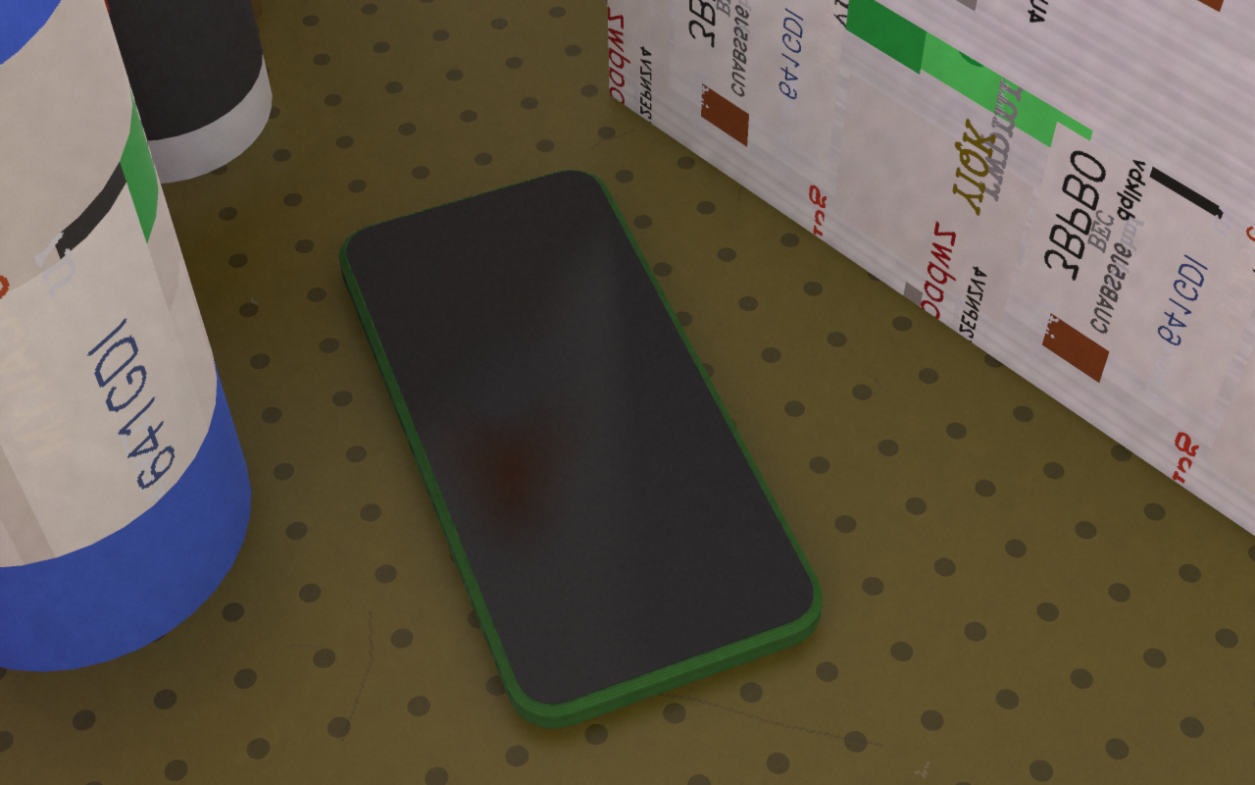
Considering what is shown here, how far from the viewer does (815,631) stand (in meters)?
0.37

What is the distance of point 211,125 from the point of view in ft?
1.46

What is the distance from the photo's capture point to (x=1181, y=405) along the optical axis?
1.237ft

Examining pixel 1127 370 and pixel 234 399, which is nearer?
pixel 1127 370

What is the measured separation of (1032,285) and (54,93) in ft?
0.70

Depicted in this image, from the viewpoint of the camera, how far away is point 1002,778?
1.154ft

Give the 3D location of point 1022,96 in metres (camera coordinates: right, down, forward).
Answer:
(0.079, -0.059, 0.358)

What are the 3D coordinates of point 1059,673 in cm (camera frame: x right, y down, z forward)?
(8.8, 5.7, 36.6)

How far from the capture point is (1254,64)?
31.1 centimetres

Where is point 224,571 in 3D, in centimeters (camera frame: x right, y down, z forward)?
(-8.6, 3.8, 38.1)

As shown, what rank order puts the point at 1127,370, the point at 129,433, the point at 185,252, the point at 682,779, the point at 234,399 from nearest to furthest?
1. the point at 129,433
2. the point at 682,779
3. the point at 1127,370
4. the point at 234,399
5. the point at 185,252

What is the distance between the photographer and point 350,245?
428 millimetres

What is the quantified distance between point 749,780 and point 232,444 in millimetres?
128

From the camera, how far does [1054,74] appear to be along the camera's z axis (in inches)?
13.68

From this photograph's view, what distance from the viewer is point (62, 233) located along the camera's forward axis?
0.941 ft

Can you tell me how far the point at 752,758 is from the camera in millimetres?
355

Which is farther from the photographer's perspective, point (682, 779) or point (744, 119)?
point (744, 119)

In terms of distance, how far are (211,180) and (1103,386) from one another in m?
0.23

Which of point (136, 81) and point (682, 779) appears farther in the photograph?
point (136, 81)

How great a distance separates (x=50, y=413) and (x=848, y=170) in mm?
191

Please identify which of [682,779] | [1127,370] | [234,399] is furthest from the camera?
[234,399]

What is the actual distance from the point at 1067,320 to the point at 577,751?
0.14m

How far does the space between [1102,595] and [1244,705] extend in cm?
3.6
